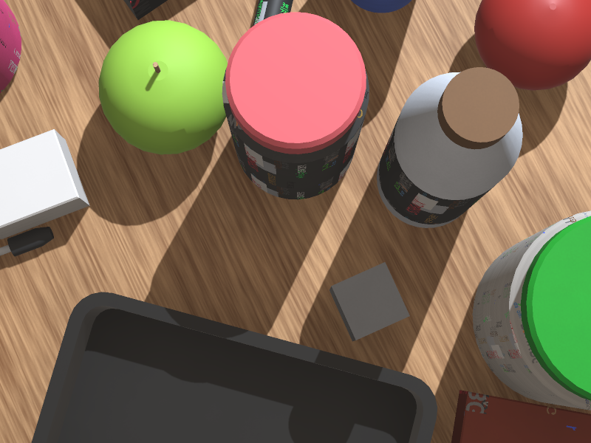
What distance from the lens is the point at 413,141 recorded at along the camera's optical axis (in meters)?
0.428

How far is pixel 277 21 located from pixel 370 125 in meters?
0.137

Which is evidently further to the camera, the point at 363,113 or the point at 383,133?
the point at 383,133

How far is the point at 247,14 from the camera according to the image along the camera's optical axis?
0.562 meters

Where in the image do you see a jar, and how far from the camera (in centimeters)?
(295, 103), 42.6 centimeters

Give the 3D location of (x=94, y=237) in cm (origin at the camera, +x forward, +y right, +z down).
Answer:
(54.5, -10.9, 0.9)

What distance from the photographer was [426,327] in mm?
539

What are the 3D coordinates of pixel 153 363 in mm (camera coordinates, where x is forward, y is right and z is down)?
(533, -75, 75)

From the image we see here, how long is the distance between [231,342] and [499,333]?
0.474ft

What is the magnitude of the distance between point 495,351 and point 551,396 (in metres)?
0.046

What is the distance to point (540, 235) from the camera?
448mm

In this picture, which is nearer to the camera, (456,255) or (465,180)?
(465,180)

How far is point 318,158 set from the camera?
17.41 inches

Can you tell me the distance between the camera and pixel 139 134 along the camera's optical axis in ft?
1.653

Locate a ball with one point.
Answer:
[535,40]

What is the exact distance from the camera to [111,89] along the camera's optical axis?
0.500m

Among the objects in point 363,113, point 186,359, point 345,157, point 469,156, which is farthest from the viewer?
point 186,359

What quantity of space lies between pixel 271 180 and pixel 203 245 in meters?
0.069

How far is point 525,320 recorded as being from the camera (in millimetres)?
428
